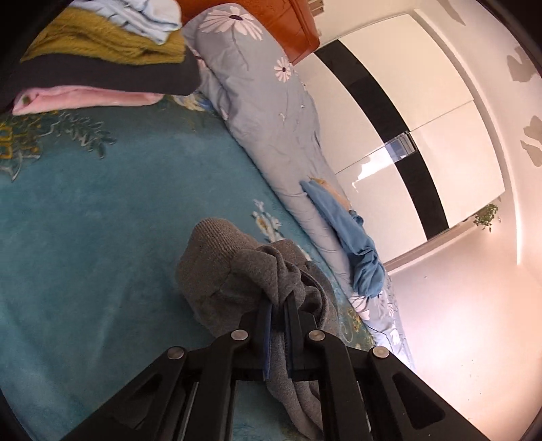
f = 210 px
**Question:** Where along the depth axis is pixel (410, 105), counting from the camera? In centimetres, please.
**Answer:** 123.7 centimeters

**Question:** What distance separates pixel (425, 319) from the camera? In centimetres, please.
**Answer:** 207.6 centimeters

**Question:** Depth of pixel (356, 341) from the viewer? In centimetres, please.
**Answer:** 52.3 centimeters

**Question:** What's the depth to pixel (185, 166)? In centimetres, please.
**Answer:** 30.2 centimeters

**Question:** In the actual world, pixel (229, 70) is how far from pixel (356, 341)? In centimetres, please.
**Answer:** 84.8 centimeters

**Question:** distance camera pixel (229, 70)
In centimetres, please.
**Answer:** 42.4 centimeters

